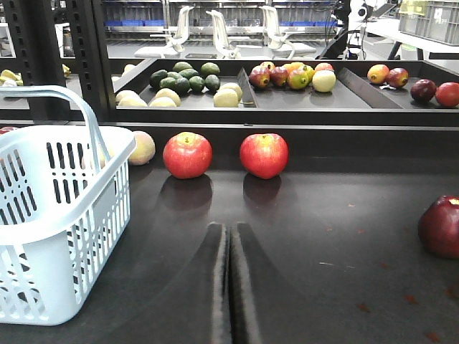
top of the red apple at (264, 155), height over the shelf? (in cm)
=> 8 cm
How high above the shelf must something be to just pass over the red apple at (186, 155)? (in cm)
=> 8 cm
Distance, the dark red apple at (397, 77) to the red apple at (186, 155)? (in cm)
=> 103 cm
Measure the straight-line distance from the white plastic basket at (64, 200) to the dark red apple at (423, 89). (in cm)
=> 112 cm
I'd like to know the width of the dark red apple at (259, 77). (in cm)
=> 8 cm
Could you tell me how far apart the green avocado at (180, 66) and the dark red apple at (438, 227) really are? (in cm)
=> 124 cm
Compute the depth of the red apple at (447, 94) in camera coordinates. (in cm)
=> 112 cm
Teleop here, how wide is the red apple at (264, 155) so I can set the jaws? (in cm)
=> 10 cm
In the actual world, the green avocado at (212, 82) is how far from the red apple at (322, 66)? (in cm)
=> 48 cm
